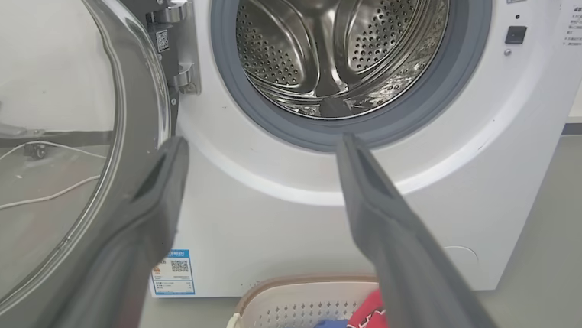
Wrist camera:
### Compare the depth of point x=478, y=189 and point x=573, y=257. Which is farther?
Point x=573, y=257.

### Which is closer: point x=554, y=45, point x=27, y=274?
Point x=27, y=274.

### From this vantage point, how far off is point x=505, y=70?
48.2 centimetres.

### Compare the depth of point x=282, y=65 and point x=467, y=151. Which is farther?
Point x=282, y=65.

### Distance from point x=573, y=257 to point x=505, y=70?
54.3 centimetres.

